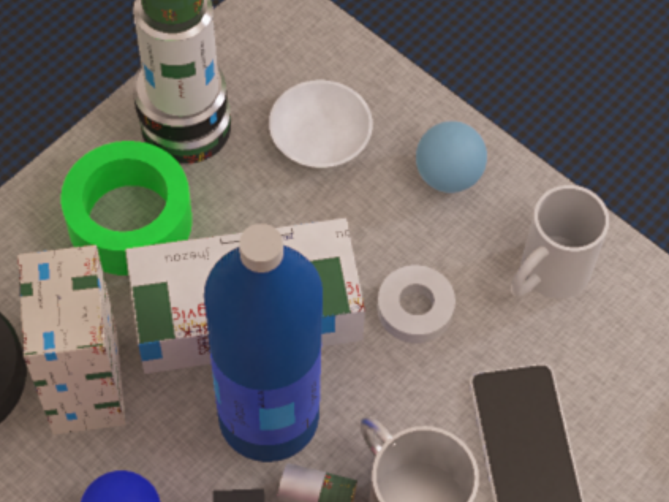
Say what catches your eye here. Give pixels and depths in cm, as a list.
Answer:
- phone (527, 453): 133.4 cm
- mug (566, 227): 142.4 cm

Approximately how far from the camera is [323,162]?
147.0cm

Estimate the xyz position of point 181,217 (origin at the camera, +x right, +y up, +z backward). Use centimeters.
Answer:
(-13.6, 2.9, -139.2)

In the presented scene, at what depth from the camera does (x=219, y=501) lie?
50.14 inches

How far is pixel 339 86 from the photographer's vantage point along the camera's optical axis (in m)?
1.496

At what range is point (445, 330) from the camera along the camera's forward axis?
139.4 centimetres

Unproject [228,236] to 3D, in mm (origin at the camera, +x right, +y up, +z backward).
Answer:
(-93, 12, -1369)

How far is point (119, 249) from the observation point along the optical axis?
4.514ft

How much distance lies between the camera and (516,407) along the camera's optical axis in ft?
4.443

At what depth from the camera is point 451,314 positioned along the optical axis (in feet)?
4.541

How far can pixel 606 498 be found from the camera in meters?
1.325
